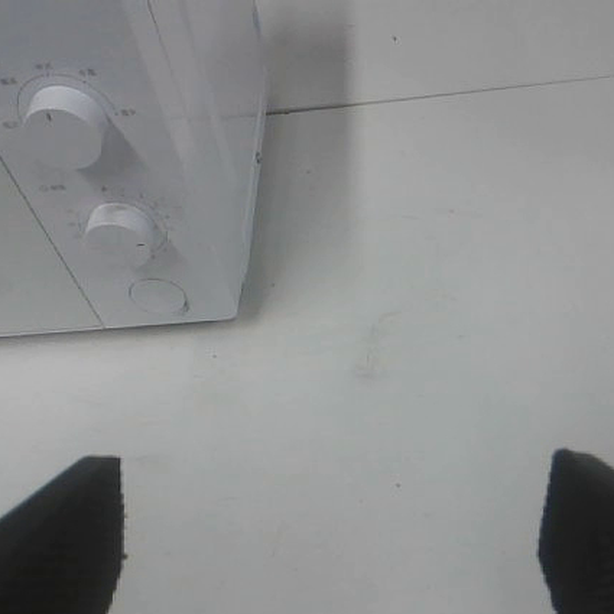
Centering the claw on the round button at (67, 123) means moving it 12 cm to the left and 4 cm up.
Along where the gripper points, the separation between its tips and the round button at (67, 123) is 25 cm.
